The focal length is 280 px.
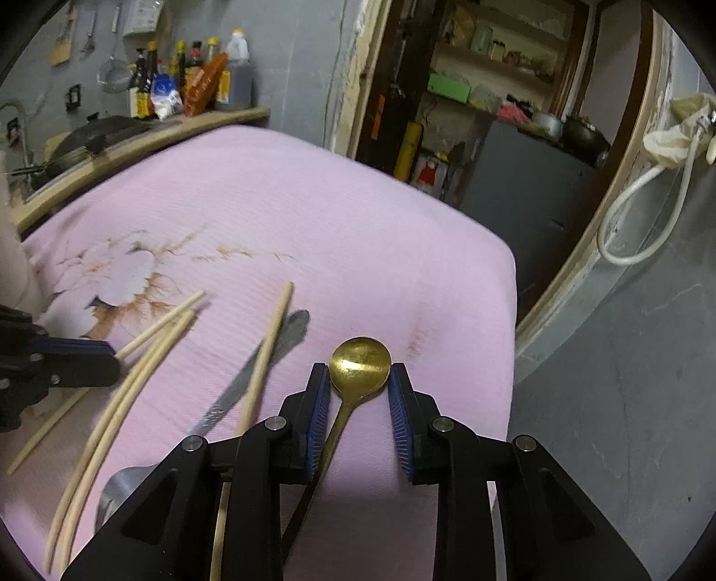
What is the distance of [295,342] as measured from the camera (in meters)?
0.141

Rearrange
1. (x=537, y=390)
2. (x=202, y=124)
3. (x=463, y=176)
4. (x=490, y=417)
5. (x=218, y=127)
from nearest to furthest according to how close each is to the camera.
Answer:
1. (x=490, y=417)
2. (x=202, y=124)
3. (x=218, y=127)
4. (x=537, y=390)
5. (x=463, y=176)

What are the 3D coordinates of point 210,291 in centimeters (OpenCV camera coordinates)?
(-9.0, 0.0, 15.3)

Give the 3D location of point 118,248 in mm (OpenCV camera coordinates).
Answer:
(-190, -36, 158)

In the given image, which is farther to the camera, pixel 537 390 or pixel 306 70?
pixel 537 390

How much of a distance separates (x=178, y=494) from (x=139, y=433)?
2.80 inches

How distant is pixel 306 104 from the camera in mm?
601

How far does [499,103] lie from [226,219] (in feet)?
6.082

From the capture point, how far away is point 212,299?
14.9 centimetres

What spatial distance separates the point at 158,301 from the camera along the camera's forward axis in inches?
5.47

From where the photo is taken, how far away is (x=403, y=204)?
0.275m

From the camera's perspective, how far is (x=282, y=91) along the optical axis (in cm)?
58.8

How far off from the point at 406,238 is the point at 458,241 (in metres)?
0.058

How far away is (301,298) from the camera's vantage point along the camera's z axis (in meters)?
0.164

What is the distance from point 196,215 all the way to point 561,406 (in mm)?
879

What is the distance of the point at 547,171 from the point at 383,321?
0.993 metres

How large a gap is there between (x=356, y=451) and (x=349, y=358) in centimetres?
4.2

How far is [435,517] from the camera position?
85 mm

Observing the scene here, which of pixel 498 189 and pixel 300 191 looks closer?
pixel 300 191

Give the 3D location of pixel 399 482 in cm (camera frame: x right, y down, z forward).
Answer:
(1.8, 8.1, 9.6)

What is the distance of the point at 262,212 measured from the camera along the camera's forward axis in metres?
0.216

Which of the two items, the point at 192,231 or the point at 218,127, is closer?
the point at 192,231

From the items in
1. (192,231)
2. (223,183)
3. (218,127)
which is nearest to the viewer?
(192,231)
